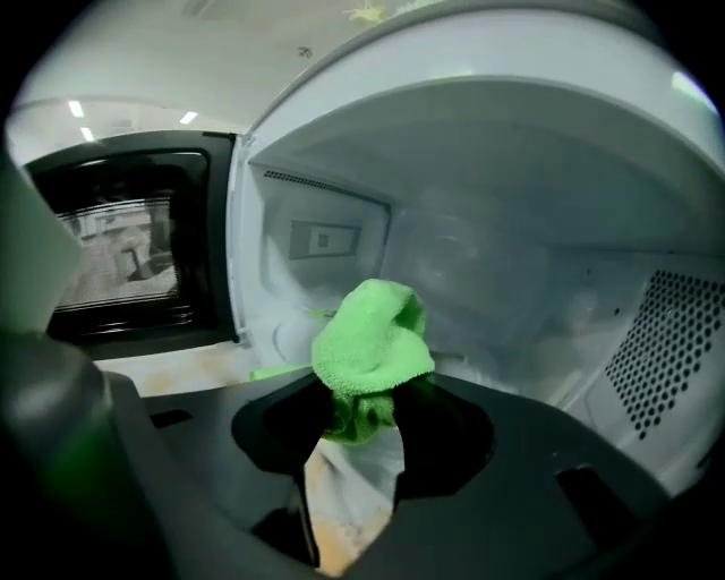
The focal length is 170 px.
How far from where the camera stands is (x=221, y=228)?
138 mm

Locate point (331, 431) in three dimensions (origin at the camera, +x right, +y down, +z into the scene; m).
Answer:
(-0.019, 0.088, 0.083)

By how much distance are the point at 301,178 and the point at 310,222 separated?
0.220 feet

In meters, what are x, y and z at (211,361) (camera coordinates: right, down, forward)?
(-0.185, 0.096, 0.157)

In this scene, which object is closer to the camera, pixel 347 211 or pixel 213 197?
pixel 213 197

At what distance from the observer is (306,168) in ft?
0.513

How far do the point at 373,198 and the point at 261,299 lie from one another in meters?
0.237

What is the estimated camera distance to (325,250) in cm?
27.3

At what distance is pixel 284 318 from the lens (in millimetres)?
221

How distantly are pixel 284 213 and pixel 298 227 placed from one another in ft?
0.100

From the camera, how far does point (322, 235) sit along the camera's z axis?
255 mm

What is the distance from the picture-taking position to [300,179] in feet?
0.560

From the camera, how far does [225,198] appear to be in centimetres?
13.0

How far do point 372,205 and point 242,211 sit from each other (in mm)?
222

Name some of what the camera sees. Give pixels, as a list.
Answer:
- bunched bright-green microfibre cloth [370, 339]

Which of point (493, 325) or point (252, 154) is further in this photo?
point (493, 325)

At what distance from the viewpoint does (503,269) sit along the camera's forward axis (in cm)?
23.3

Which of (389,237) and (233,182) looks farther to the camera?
(389,237)
